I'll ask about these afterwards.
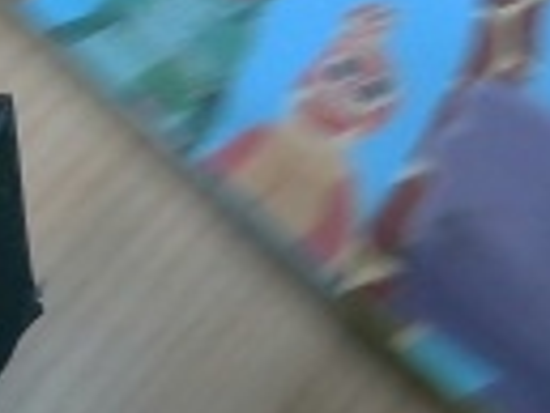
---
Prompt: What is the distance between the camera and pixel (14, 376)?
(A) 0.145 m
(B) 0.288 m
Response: A

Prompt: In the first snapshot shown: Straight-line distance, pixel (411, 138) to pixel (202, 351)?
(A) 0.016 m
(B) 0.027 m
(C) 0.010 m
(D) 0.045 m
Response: D

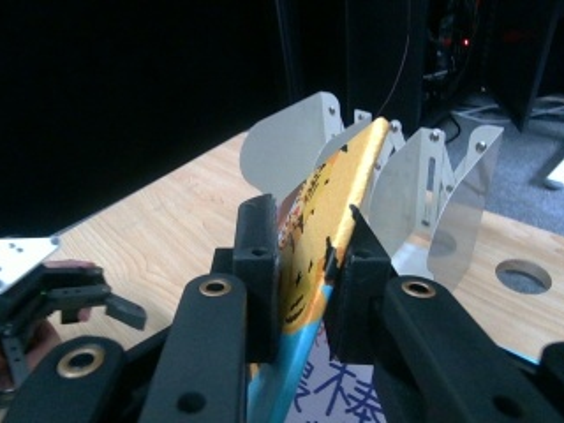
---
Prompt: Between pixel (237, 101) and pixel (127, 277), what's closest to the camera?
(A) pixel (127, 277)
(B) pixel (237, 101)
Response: A

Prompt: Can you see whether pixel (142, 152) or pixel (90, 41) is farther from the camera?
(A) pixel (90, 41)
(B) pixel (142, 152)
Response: B

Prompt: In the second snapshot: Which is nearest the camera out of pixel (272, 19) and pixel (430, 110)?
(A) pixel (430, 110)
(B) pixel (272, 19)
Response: B

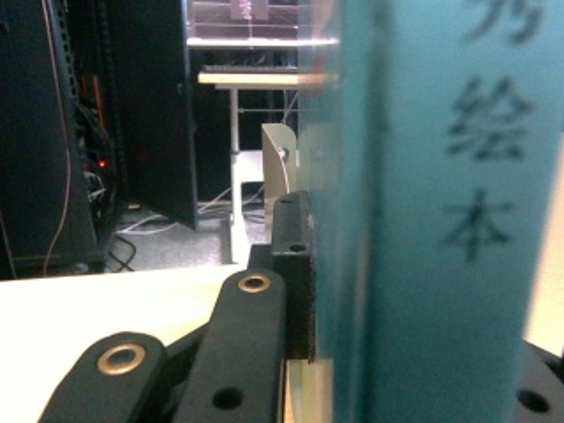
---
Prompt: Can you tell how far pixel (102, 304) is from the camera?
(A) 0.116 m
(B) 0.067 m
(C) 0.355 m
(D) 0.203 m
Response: C

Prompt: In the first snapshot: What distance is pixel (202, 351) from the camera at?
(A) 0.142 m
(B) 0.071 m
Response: A

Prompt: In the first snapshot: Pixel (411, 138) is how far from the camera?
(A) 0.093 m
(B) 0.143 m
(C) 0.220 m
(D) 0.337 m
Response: B

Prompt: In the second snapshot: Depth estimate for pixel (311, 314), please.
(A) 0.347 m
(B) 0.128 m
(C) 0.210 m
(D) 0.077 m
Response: D

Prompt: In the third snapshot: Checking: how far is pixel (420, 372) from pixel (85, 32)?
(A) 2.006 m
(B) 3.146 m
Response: A

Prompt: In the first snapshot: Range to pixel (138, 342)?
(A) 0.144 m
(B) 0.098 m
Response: A

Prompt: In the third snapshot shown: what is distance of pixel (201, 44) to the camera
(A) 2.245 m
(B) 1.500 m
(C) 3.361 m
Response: B

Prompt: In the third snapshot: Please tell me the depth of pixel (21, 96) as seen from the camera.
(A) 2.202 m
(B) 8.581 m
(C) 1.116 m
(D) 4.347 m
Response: C

